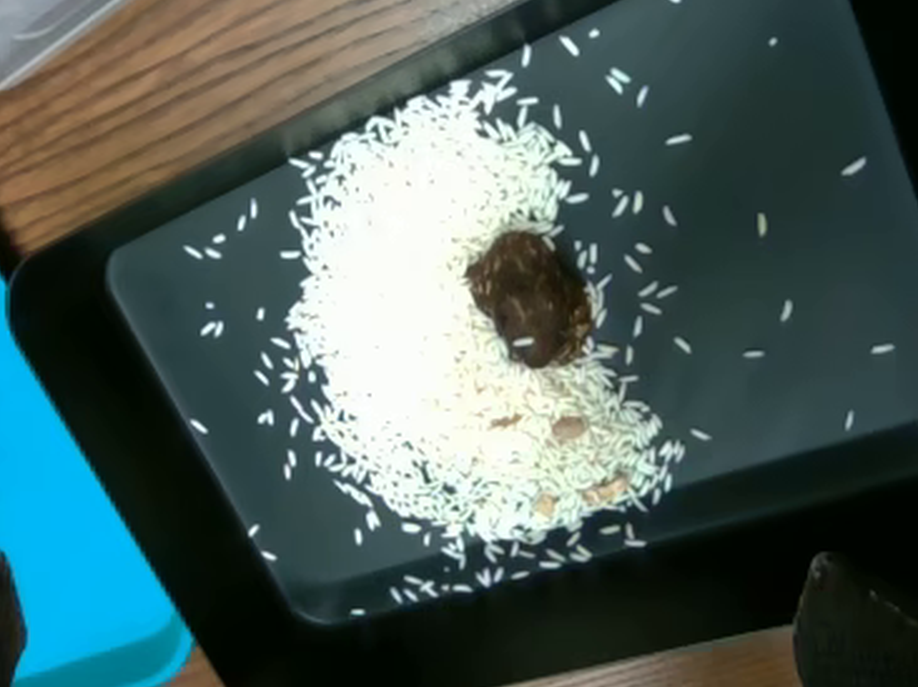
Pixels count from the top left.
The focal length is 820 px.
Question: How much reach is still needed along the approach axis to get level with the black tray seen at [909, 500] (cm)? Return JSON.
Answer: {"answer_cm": 12.6}

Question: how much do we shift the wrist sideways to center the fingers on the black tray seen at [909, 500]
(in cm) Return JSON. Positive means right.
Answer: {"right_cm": 15.2}

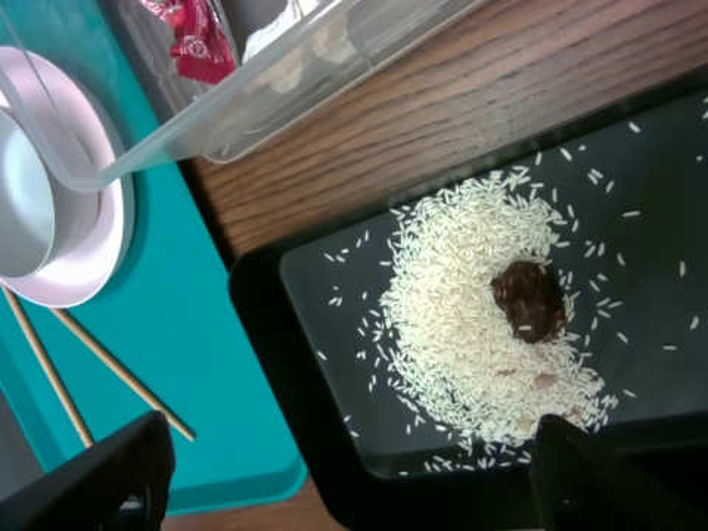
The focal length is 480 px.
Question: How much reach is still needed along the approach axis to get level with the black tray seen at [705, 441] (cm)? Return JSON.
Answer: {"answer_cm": 10.7}

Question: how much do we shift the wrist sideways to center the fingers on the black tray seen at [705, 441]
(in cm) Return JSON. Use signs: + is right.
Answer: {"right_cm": 17.6}

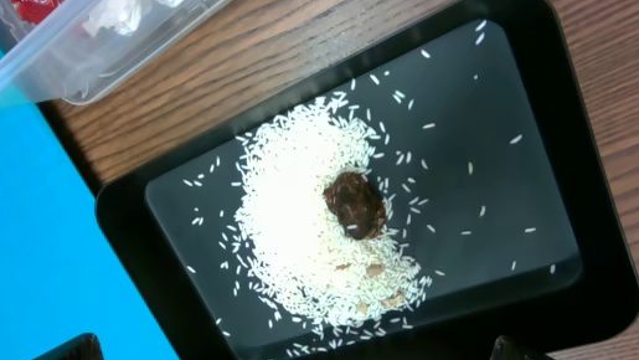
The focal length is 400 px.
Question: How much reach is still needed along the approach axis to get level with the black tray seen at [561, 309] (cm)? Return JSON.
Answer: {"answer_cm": 12.1}

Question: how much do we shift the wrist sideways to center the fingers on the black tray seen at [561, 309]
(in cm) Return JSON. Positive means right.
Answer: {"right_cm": 15.8}

